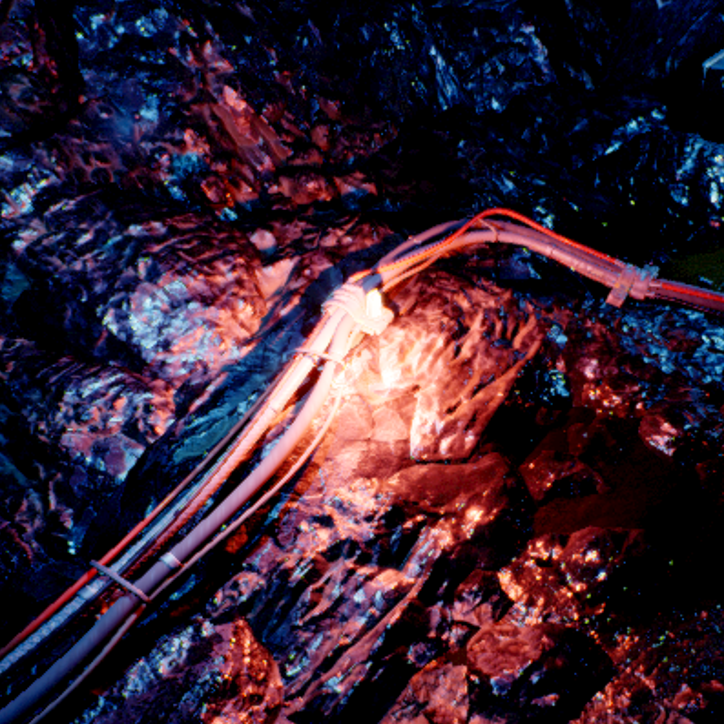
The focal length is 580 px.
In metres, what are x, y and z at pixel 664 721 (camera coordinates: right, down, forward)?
(1.01, 1.20, 1.70)

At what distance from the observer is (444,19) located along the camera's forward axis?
516 cm

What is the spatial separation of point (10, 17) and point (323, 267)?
1888 mm

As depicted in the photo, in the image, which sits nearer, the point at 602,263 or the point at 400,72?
the point at 602,263

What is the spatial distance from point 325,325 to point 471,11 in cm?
347

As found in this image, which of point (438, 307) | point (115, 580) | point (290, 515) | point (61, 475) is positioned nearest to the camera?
point (115, 580)

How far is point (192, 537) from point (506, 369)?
1.91m

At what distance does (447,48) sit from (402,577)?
4.59m

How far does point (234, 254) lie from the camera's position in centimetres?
365

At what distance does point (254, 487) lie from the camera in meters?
2.63

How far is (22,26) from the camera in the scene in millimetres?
3441

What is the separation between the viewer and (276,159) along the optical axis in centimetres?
438

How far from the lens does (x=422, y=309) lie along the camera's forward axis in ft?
11.6

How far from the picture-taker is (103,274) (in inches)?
136

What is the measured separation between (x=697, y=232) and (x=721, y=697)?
3901 mm

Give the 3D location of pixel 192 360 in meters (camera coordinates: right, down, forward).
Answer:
(-0.90, 0.01, 3.37)

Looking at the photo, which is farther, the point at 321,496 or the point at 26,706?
the point at 321,496

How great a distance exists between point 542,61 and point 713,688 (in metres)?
5.64

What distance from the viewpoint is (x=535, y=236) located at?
4023 mm

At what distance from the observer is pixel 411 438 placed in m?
3.07

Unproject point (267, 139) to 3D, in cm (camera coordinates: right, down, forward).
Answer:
(-61, -148, 434)

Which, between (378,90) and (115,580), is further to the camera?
(378,90)

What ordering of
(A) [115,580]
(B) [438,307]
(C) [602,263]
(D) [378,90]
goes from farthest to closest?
(D) [378,90] → (C) [602,263] → (B) [438,307] → (A) [115,580]
